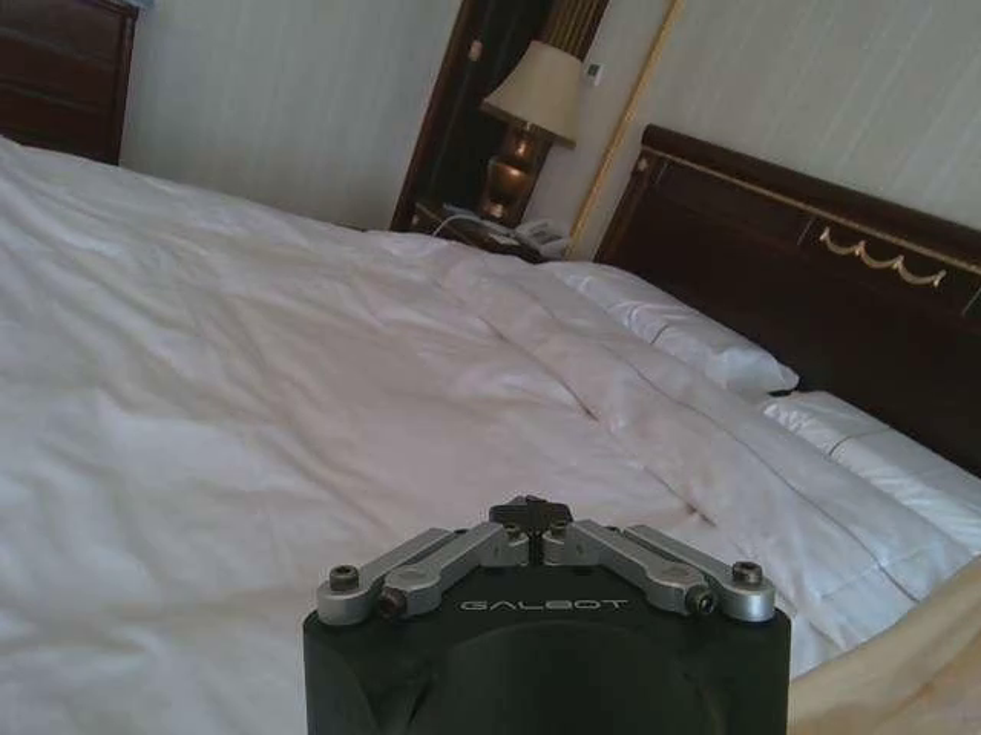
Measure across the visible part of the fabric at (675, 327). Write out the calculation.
True size ~ 79.6 cm
Edges: (566, 262), (779, 390)
Size in the image = sqrt((779 - 566)**2 + (390 - 262)**2) = 249 px
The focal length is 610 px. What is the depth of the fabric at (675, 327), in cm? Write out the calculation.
Depth = focal length * true size / size in the image = 610 * 79.6 / 249 = 195.0 cm
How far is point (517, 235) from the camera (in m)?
2.48
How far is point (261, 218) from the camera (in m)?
1.38
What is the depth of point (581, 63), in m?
2.41
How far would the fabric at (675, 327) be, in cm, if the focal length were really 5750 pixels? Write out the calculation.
Depth = focal length * true size / size in the image = 5750 * 79.6 / 249 = 1838.2 cm
